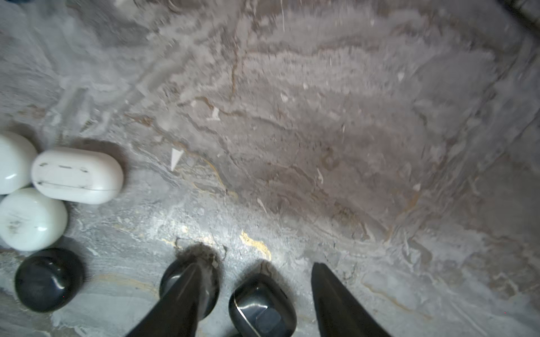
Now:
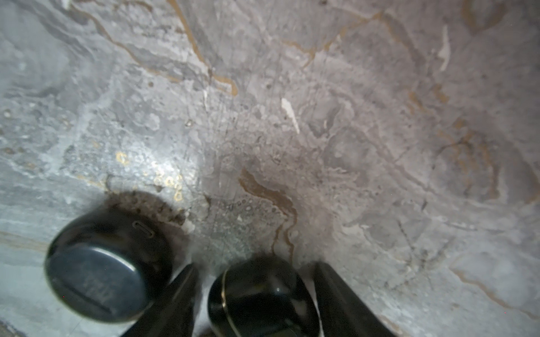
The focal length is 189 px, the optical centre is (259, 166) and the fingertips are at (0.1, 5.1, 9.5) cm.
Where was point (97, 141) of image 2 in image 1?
[174, 222]
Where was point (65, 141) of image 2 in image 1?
[160, 222]
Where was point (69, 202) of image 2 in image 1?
[155, 253]
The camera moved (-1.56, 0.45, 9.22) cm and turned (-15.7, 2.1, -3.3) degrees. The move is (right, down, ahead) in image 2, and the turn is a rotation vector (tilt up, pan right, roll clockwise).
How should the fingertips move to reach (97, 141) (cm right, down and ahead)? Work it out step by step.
Same point in image 1: (174, 222)
Lens distortion: small
With the camera's turn undone = (174, 222) rotated by (15.7, -2.1, 3.3) degrees = (167, 164)
Shift in x = 167 - 97 = 70 px
Pixels from centre = 167 - 259 = -92 px
Depth = (focal length * move right - pixels from centre * move ahead) / shift = (189 * (-1.56) - (-92) * 9.22) / 70 = (-294.84 - (-848.24)) / 70 = 553.4 / 70 = 7.9 cm
Right of the camera = (x - centre x) * depth / focal length = (97 - 259) * 7.9 / 189 = -6.8 cm
Down from the camera = (y - centre y) * depth / focal length = (141 - 166) * 7.9 / 189 = -1.0 cm
Offset = (right, down, depth) - fingertips = (-6.8, -1.0, 7.9) - (0.1, 5.1, 9.5) = (-6.9, -6.1, -1.6) cm
If I closed now, would that point be between the fingertips? no
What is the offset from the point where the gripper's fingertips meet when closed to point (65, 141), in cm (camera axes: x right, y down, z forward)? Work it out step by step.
Same point in image 1: (160, 222)
Lens distortion: small
With the camera's turn undone = (160, 222) rotated by (15.7, -2.1, 3.3) degrees = (153, 163)
Shift in x = 153 - 65 = 88 px
Pixels from centre = 153 - 259 = -106 px
Depth = (focal length * move right - pixels from centre * move ahead) / shift = (189 * (-1.56) - (-106) * 9.22) / 88 = (-294.84 - (-977.32)) / 88 = 682.48 / 88 = 7.8 cm
Right of the camera = (x - centre x) * depth / focal length = (65 - 259) * 7.8 / 189 = -8.0 cm
Down from the camera = (y - centre y) * depth / focal length = (141 - 166) * 7.8 / 189 = -1.0 cm
Offset = (right, down, depth) - fingertips = (-8.0, -1.0, 7.8) - (0.1, 5.1, 9.5) = (-8.1, -6.1, -1.7) cm
If I closed now, would that point be between the fingertips? no
